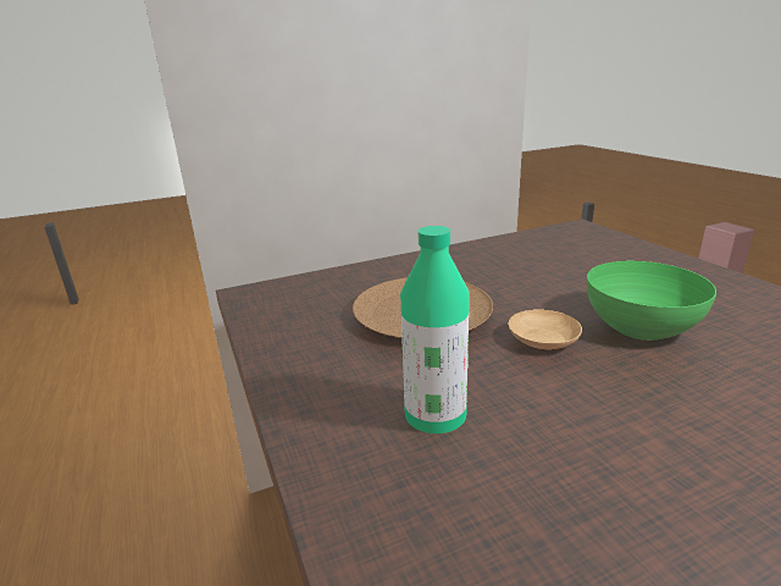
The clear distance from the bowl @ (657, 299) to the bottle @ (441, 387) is 9.2 inches.
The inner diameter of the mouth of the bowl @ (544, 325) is 3.6 inches.
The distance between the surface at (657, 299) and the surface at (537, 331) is 7.5 inches.
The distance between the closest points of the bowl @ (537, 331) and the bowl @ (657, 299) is 1.2 inches.
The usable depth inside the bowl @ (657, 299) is 2.6 inches.
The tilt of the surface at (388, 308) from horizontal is 0°.
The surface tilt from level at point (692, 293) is 70°.
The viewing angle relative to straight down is 65°.
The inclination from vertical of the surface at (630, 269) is 7°.
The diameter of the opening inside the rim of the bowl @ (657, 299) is 6.0 inches.
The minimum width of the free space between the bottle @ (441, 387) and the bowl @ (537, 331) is 5.3 inches.
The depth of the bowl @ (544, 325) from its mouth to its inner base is 0.8 inches.
